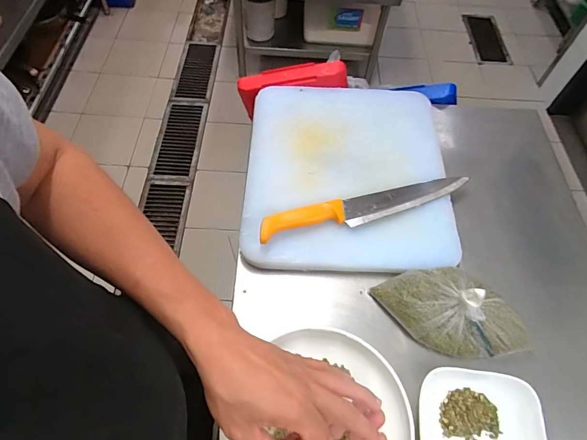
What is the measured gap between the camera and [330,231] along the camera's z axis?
0.59 meters

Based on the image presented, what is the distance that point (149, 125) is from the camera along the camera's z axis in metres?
1.91

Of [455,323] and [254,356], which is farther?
[455,323]

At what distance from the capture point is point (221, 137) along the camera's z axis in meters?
1.85

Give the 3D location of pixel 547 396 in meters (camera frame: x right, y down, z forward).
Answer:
(0.362, 0.251, 0.543)

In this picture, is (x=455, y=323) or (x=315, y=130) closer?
(x=455, y=323)

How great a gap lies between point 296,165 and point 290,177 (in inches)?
1.04

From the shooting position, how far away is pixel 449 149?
29.06 inches

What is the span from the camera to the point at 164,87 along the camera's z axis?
6.749 feet

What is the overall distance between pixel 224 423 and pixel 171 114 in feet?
6.07

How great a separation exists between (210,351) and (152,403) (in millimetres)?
62

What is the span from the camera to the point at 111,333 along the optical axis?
28.8cm

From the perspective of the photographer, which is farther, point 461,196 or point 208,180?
point 208,180

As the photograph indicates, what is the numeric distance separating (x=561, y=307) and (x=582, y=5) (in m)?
2.03

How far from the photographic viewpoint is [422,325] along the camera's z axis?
52.1 cm

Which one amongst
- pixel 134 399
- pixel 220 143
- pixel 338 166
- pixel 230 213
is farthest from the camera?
pixel 220 143

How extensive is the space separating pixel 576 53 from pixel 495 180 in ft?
5.82

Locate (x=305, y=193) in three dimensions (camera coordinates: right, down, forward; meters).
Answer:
(0.020, -0.044, 0.633)

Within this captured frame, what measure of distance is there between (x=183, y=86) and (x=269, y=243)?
1.77m

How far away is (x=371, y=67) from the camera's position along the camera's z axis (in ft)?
6.55

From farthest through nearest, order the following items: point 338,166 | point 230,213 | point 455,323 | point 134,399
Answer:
1. point 230,213
2. point 338,166
3. point 455,323
4. point 134,399

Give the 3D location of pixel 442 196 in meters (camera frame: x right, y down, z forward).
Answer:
(0.247, -0.039, 0.632)

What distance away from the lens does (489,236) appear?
64.0 centimetres
